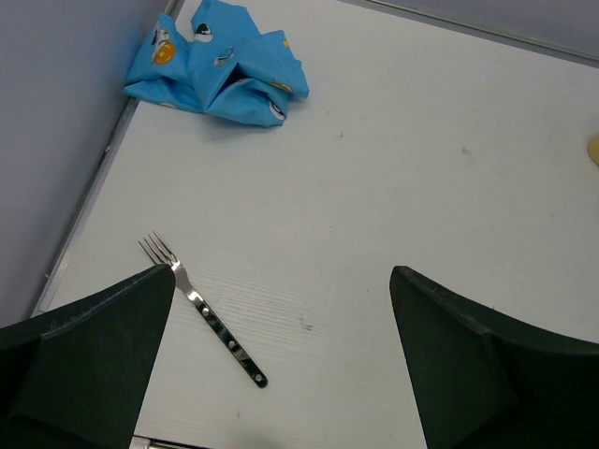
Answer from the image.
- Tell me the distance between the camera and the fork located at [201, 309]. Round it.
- 41 centimeters
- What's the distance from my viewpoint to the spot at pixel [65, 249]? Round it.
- 44 centimeters
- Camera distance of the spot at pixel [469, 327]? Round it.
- 8 centimeters
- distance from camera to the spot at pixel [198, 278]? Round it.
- 43 centimeters
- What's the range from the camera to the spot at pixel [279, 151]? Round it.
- 50 centimeters
